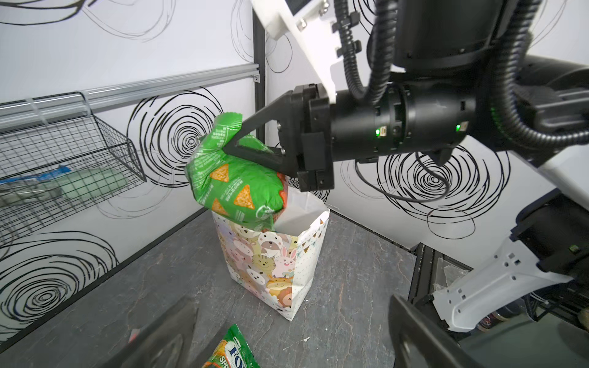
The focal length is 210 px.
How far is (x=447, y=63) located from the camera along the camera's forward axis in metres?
0.13

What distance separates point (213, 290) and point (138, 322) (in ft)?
0.57

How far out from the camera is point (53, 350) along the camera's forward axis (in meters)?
0.44

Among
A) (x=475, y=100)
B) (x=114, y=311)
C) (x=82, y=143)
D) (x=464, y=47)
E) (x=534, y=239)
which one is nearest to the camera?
(x=464, y=47)

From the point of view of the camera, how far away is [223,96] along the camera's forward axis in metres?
0.71

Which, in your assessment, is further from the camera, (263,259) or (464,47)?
(263,259)

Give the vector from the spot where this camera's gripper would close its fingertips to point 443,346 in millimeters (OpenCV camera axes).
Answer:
(47, -4, -32)

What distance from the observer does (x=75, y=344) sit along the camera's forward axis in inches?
17.82

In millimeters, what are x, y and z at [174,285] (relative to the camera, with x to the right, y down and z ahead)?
(-323, 254, 564)

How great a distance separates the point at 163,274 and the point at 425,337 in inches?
26.94

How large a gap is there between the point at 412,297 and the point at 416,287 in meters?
0.04

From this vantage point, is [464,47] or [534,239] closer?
[464,47]

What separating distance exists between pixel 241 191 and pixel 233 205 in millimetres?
14

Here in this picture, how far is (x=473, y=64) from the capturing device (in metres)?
0.13

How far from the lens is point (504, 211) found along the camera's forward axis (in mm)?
549

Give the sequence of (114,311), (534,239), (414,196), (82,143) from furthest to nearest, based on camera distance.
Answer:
(414,196)
(114,311)
(82,143)
(534,239)

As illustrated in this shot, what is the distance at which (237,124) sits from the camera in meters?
0.18

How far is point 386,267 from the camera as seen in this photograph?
0.65 m

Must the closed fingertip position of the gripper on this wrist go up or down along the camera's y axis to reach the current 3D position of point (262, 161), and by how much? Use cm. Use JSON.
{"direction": "up", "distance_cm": 7.1}

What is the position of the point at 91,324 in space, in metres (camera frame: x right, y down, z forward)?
(-0.472, 0.304, 0.481)

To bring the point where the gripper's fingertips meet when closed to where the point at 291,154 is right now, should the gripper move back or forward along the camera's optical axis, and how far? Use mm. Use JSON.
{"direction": "forward", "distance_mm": 77}

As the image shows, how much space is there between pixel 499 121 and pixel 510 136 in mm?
13

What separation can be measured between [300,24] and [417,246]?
0.81m

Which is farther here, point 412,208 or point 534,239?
point 412,208

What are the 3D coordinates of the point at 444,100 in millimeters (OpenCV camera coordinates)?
(108, -57, 146)

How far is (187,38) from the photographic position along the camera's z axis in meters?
0.55

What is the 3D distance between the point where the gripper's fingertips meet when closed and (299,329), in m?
0.50
